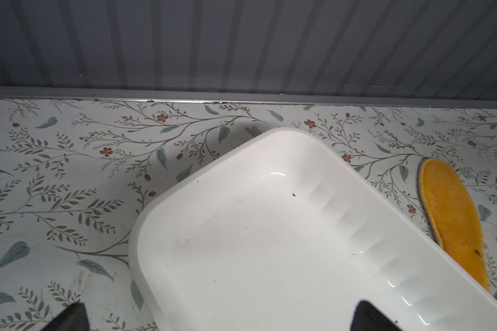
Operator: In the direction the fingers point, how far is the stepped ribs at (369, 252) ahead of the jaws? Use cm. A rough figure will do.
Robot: 17 centimeters
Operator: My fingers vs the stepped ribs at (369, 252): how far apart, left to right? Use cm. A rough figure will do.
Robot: 18 centimeters to the right
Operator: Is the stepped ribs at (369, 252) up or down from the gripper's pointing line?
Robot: down
